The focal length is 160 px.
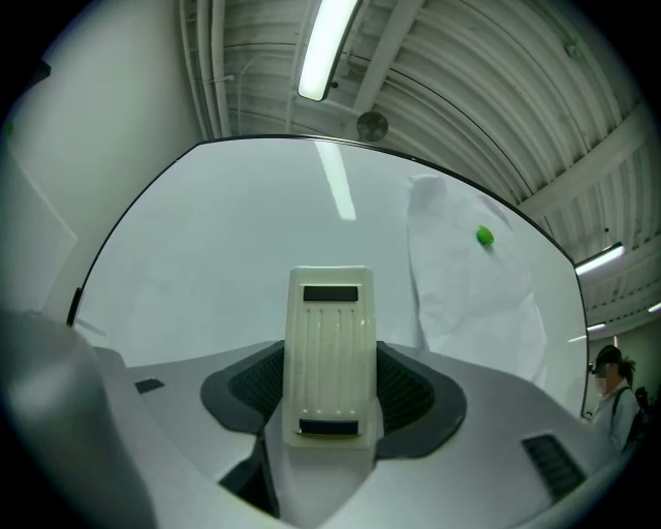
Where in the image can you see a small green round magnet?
(484, 237)

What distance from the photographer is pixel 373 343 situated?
90mm

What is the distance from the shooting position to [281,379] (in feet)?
0.274

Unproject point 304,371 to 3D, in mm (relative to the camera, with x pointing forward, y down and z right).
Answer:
(83, 66, -17)

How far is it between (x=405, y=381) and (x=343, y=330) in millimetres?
45

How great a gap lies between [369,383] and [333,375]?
23 millimetres

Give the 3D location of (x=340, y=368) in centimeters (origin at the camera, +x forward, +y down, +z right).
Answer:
(8.3, 6.3, 0.5)

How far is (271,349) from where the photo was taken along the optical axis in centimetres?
8.4

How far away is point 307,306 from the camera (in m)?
0.097

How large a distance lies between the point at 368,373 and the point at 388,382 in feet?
0.047

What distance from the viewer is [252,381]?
0.194 ft

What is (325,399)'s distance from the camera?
0.251 ft

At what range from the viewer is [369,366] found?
8.3 cm

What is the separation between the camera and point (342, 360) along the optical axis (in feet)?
0.278
